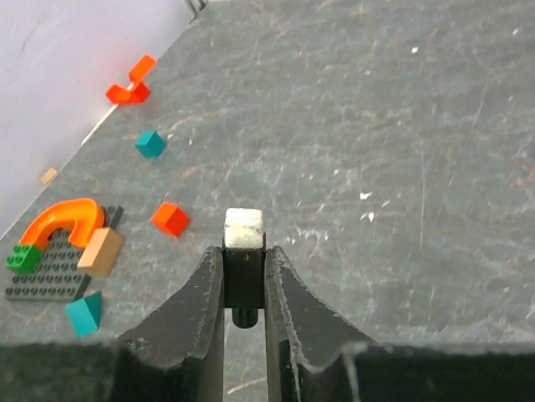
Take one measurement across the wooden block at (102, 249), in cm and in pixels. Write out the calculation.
True span ≈ 5.4 cm
Edges: (89, 275), (112, 230)
Span in pixels = √((112 - 89)² + (275 - 230)²) = 51 px
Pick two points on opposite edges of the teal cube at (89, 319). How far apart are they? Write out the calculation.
True span ≈ 3.5 cm
Edges: (81, 298), (94, 331)
Span in pixels = √((94 - 81)² + (331 - 298)²) = 35 px
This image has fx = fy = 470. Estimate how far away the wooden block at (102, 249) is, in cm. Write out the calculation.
Depth = focal length × true span / span in pixels = 470 × 5.4 / 51 = 49.8 cm
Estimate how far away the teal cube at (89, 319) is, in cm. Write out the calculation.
Depth = focal length × true span / span in pixels = 470 × 3.5 / 35 = 47.0 cm
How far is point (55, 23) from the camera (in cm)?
75.7
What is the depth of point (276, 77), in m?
0.61
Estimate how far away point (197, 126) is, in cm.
62.4
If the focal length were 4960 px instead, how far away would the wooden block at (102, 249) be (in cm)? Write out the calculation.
Depth = focal length × true span / span in pixels = 4960 × 5.4 / 51 = 525.2 cm
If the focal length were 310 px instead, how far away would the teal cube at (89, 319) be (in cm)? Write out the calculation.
Depth = focal length × true span / span in pixels = 310 × 3.5 / 35 = 31.0 cm
